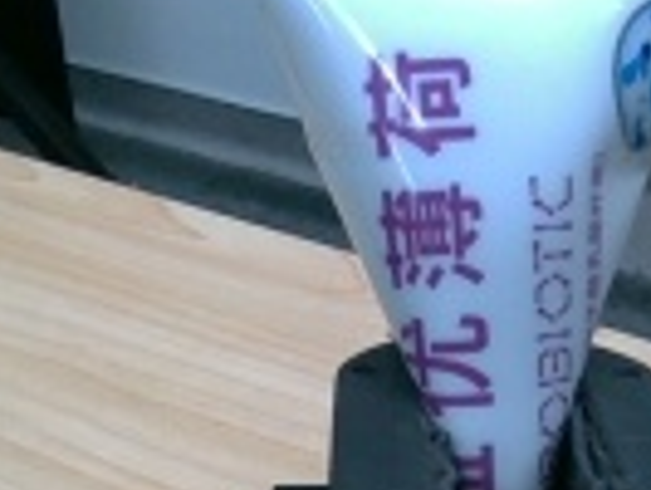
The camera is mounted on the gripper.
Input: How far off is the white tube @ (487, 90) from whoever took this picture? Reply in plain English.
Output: Relative to the camera, the white tube @ (487, 90) sits at a depth of 7.9 centimeters.
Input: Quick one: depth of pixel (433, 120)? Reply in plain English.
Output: Relative to the camera, pixel (433, 120) sits at a depth of 8.0 centimeters.
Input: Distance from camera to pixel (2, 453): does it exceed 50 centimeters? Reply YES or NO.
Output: NO
